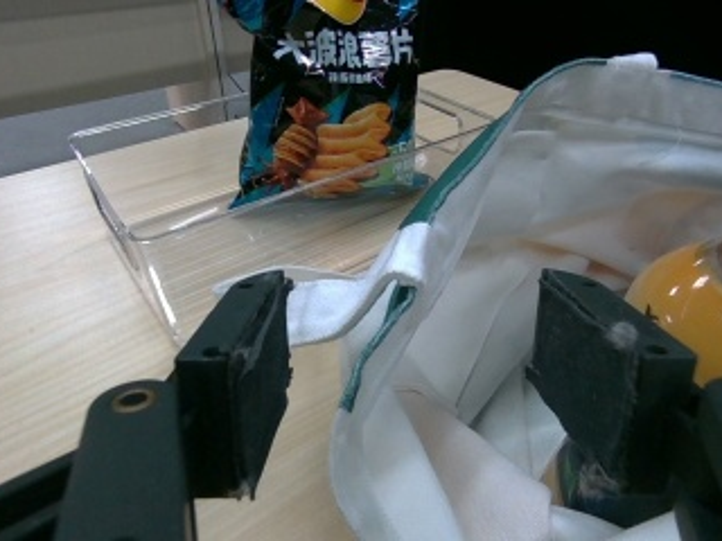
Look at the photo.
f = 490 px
Question: What's the range from the camera to the spot at (x=653, y=249)?
Answer: Along the camera's viewing axis, the spot at (x=653, y=249) is 12.0 in out.

Question: Distance between the spot at (x=317, y=23) and the spot at (x=222, y=206) please
Answer: The segment joining the spot at (x=317, y=23) and the spot at (x=222, y=206) has a length of 6.3 in.

Question: Need the closer of the spot at (x=238, y=402) and the spot at (x=34, y=415) to the camera.
Answer: Between the spot at (x=238, y=402) and the spot at (x=34, y=415), the one more in the foreground is the spot at (x=238, y=402).

Question: How far off is the spot at (x=23, y=325) from whoever took this picture?
Answer: The spot at (x=23, y=325) has a depth from the camera of 11.6 in.

Question: How far away does the spot at (x=317, y=23) sit from the point where this was shot?
Answer: The spot at (x=317, y=23) sits 12.6 in from the camera.

